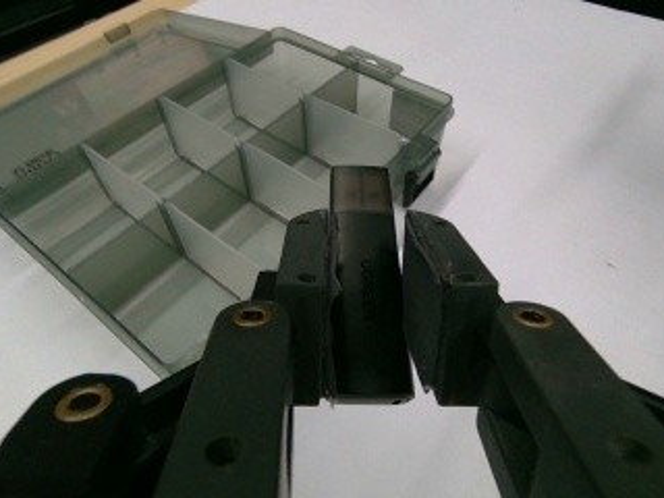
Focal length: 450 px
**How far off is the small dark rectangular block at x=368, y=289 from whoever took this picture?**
98 mm, roughly.

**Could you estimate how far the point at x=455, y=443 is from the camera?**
About 174 mm.

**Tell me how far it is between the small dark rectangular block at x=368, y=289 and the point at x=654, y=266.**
Close to 198 mm.

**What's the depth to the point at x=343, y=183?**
Close to 121 mm.

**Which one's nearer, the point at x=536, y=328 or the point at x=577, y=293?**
The closer one is the point at x=536, y=328.

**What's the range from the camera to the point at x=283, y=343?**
The camera is 66 mm from the point at x=283, y=343.

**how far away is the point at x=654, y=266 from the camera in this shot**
223 mm from the camera.

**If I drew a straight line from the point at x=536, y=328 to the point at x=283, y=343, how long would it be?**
I get 39 mm.

